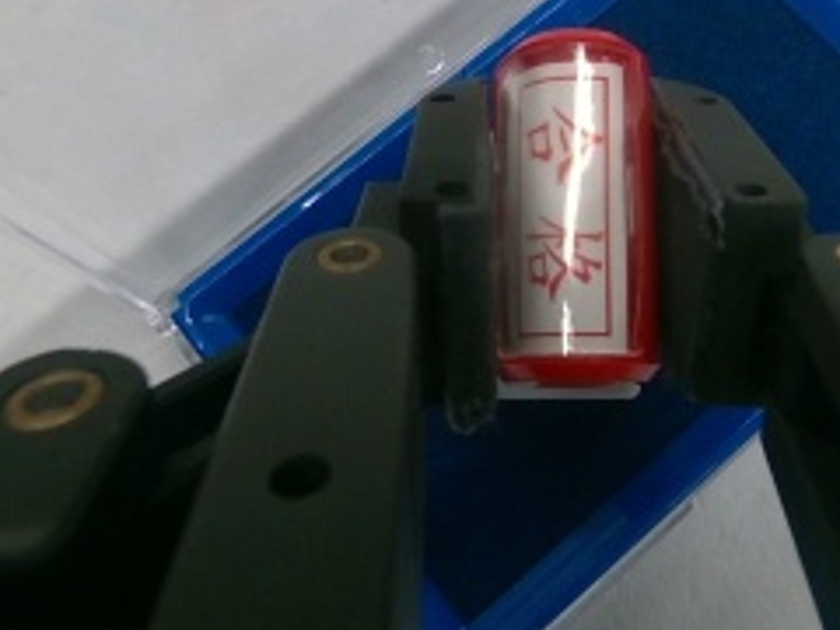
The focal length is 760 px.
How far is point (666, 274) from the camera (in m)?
0.099
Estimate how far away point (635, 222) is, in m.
0.100
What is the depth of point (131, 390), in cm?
6.3
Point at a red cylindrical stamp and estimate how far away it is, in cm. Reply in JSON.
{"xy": [572, 92], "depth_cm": 10.1}
